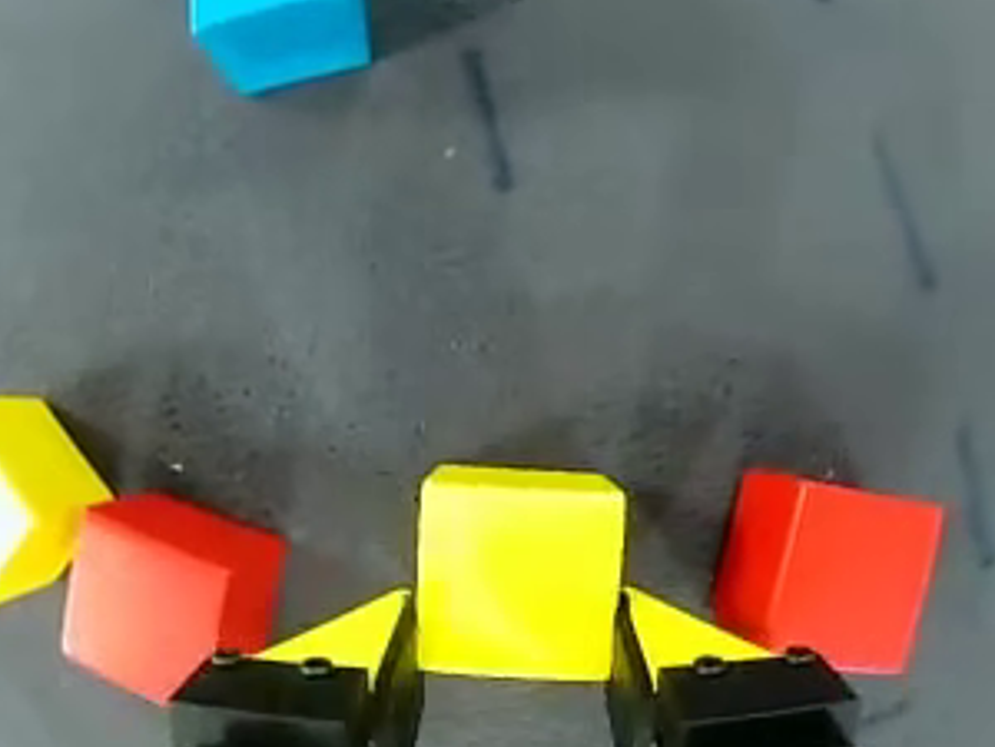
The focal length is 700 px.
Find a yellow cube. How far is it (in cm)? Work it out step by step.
Location: (522, 542)
Edge pixels: (420, 568), (618, 579)
Size in the image = sqrt((618 - 420)^2 + (579 - 568)^2) = 198 px
Physical size ≈ 2.9 cm
Distance from the camera = focal length * physical size / size in the image = 700 * 2.9 / 198 = 10.3 cm
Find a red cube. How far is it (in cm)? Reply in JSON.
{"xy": [824, 569], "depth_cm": 9.8}
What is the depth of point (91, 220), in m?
0.130
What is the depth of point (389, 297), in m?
0.131
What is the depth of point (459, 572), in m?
0.097
